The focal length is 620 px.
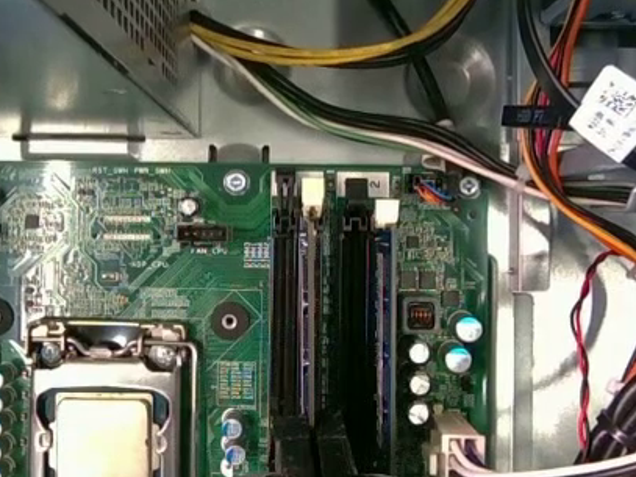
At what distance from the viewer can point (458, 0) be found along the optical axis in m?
0.161

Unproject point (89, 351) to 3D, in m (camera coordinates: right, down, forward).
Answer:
(-0.070, 0.035, 0.188)

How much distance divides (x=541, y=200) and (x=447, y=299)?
4.3 cm

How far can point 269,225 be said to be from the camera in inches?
7.62

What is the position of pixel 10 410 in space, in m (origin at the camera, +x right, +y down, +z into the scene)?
(-0.096, 0.053, 0.189)

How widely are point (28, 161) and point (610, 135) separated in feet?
0.532

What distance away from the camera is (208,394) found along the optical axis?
19.3cm

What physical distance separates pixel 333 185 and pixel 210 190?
0.127ft

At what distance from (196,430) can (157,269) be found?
0.051m

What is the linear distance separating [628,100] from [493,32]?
0.328ft

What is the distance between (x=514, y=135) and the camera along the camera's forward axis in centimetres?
19.7

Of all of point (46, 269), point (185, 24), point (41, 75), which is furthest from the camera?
point (46, 269)

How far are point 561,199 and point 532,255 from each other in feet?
0.106

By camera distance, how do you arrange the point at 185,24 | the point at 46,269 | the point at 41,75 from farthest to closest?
the point at 46,269, the point at 185,24, the point at 41,75

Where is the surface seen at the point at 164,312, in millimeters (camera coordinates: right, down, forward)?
(-48, 23, 192)

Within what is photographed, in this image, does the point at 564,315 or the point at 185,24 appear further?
the point at 564,315

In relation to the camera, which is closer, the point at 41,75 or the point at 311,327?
the point at 41,75

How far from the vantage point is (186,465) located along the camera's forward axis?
0.191 metres

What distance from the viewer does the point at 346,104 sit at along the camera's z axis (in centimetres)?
19.8

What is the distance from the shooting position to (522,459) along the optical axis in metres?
0.208

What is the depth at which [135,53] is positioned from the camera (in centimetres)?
11.5

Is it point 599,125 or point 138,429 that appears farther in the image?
point 138,429

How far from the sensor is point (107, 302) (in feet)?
0.627
